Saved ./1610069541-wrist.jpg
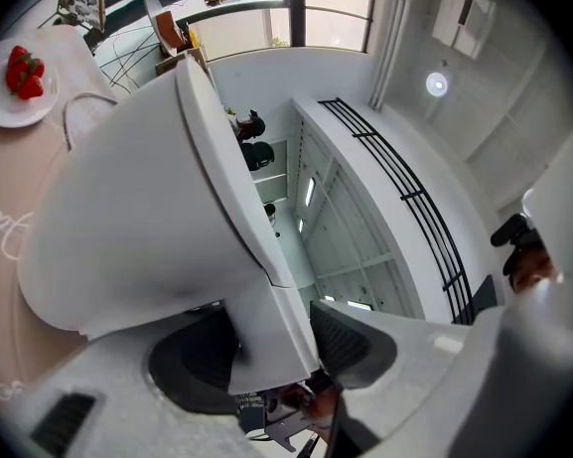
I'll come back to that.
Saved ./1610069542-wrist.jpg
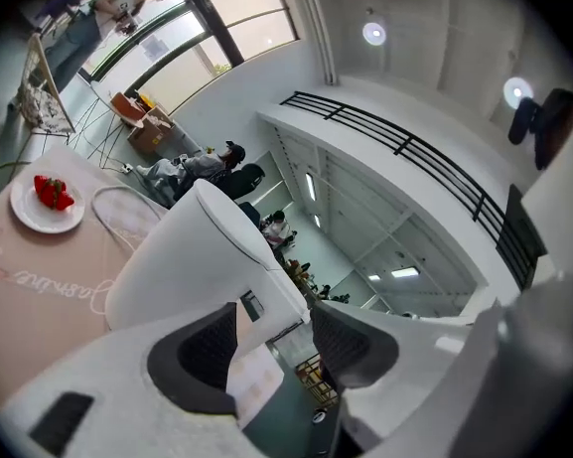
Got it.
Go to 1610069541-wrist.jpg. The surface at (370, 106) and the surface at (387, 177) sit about 3.01 meters from each other.
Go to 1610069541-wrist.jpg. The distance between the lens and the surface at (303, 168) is 4.52 meters.
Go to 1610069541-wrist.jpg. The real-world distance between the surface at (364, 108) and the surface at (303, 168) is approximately 2.54 meters.
